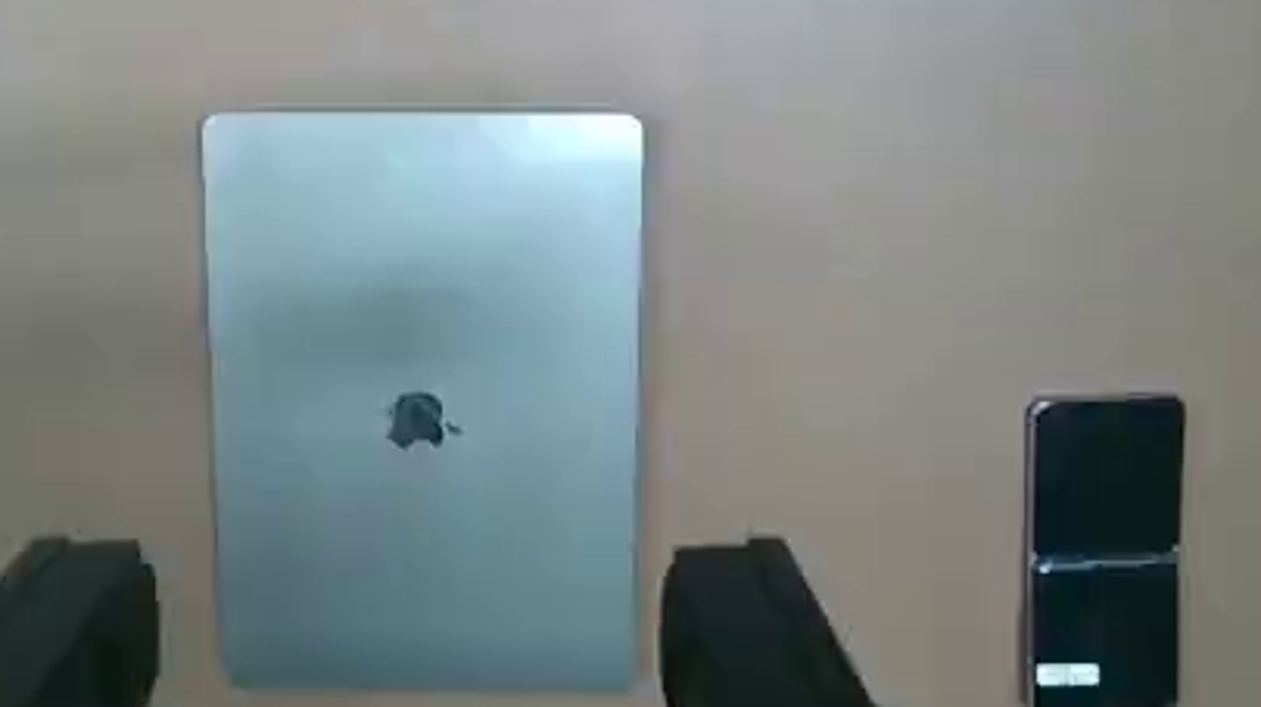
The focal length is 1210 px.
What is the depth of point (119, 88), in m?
0.589
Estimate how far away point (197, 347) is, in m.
0.609
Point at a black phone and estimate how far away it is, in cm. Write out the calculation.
Position in the image: (1106, 456)
Edge pixels: (1027, 555), (1179, 559)
Apparent size = √((1179 - 1027)² + (559 - 555)²) = 152 px
Actual size ≈ 7.7 cm
Distance = focal length × actual size / apparent size = 1210 × 7.7 / 152 = 61.3 cm
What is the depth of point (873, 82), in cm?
57.3
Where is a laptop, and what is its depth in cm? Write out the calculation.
Position in the image: (421, 272)
Edge pixels: (423, 113), (423, 689)
Apparent size = 689 - 113 = 576 px
Actual size ≈ 30.4 cm
Distance = focal length × actual size / apparent size = 1210 × 30.4 / 576 = 63.9 cm
